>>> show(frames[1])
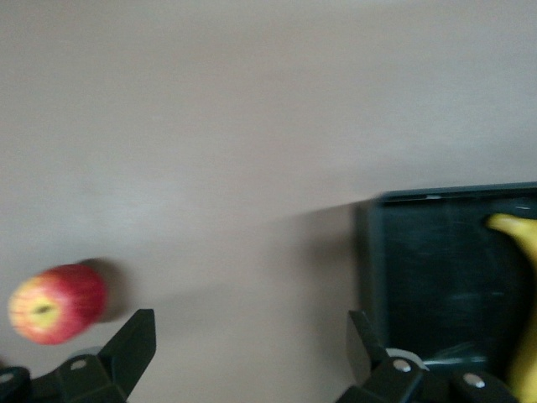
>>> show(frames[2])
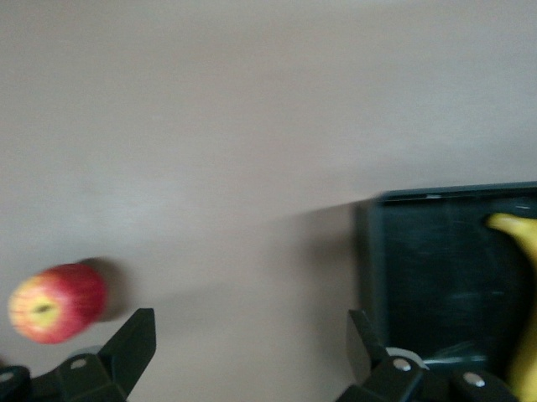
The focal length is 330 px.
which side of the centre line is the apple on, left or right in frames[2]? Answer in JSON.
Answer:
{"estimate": "left"}
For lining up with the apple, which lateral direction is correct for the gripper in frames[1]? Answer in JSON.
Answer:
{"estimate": "left"}
